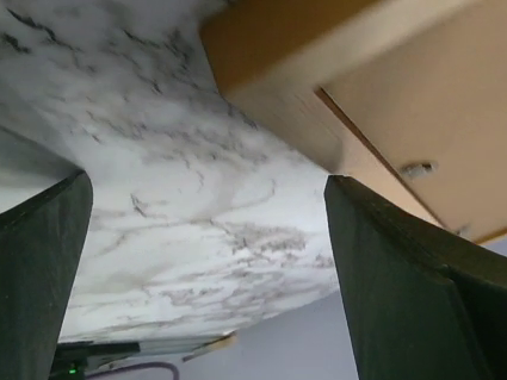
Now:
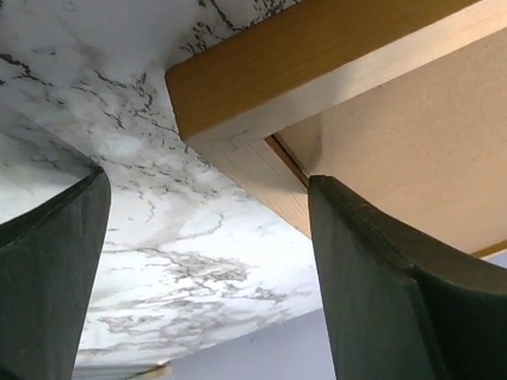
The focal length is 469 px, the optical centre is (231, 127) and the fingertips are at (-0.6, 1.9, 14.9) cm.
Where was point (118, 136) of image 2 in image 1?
[157, 102]
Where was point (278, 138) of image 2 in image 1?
[328, 92]
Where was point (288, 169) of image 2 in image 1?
[343, 126]
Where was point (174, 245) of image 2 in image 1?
[228, 216]
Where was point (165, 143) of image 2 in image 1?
[207, 106]
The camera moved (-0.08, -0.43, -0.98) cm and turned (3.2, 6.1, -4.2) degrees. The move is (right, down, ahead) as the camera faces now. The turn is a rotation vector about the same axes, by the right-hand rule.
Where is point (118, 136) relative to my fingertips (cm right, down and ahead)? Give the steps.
In image 1: (157, 102)
Lens distortion: small
Corrected for the turn = (157, 102) rotated by (-3.2, -6.1, 4.2) degrees = (106, 121)
Parallax in y = 121 - 136 = -15 px
Pixels from centre = 121 - 127 = -6 px
Depth = (focal length × move down - pixels from centre × move ahead) / parallax = (469 × (-0.43) - (-6) × (-0.98)) / (-15) = (-201.67 - 5.88) / (-15) = -207.55 / (-15) = 13.8 cm
Right of the camera = (x - centre x) × depth / focal length = (118 - 231) × 13.8 / 469 = -3.3 cm
Down from the camera = (y - centre y) × depth / focal length = (136 - 127) × 13.8 / 469 = 0.3 cm
Offset = (right, down, depth) - fingertips = (-3.3, 0.3, 13.8) - (-0.6, 1.9, 14.9) = (-2.7, -1.6, -1.1) cm
Between the fingers? no
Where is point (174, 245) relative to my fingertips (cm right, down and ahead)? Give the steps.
In image 1: (228, 216)
Lens distortion: small
Corrected for the turn = (228, 216) rotated by (-3.2, -6.1, 4.2) degrees = (170, 242)
Parallax in x = 170 - 174 = -4 px, too small to triangulate
Estimated depth ≈ 22.6 cm
Right of the camera = (x - centre x) × depth / focal length = (174 - 231) × 22.6 / 469 = -2.7 cm
Down from the camera = (y - centre y) × depth / focal length = (245 - 127) × 22.6 / 469 = 5.7 cm
Offset = (right, down, depth) - fingertips = (-2.7, 5.7, 22.6) - (-0.6, 1.9, 14.9) = (-2.1, 3.8, 7.7) cm
Between the fingers? no
